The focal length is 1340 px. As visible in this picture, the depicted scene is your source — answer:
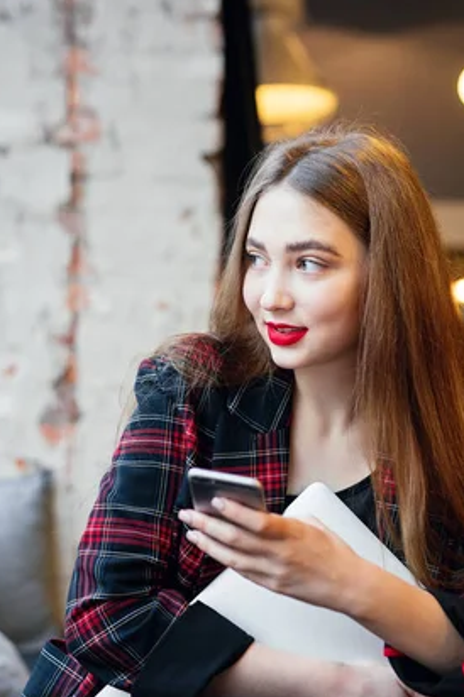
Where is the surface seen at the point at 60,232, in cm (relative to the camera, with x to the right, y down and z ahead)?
(-43, -29, 339)

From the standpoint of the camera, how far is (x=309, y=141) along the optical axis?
5.60ft

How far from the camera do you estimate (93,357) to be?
340cm

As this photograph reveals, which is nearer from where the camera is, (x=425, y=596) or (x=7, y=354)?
(x=425, y=596)

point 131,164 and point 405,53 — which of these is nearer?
point 131,164

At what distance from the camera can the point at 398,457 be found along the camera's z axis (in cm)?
159

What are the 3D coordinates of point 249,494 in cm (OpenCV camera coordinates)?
(2, 14, 124)

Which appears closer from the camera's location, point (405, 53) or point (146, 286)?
point (146, 286)

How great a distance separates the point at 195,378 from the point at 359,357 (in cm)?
21

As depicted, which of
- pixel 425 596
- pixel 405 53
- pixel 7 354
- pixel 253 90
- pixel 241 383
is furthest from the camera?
pixel 405 53

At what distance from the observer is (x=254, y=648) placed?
1.47m

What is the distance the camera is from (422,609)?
1379 millimetres

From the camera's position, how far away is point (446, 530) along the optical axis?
1588 millimetres

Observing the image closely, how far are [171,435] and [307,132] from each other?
0.45 meters

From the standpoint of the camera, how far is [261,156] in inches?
71.5

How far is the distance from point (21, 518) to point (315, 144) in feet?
5.51

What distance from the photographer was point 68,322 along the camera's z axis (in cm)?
339

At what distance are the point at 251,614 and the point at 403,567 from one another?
0.18 meters

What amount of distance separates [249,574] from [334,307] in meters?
0.39

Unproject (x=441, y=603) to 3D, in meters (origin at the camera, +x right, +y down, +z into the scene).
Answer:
(0.22, 0.27, 1.41)

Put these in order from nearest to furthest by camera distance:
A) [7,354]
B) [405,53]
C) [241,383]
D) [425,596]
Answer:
[425,596] < [241,383] < [7,354] < [405,53]

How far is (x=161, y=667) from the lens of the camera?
146cm

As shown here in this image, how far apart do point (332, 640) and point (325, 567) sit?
8.0 inches
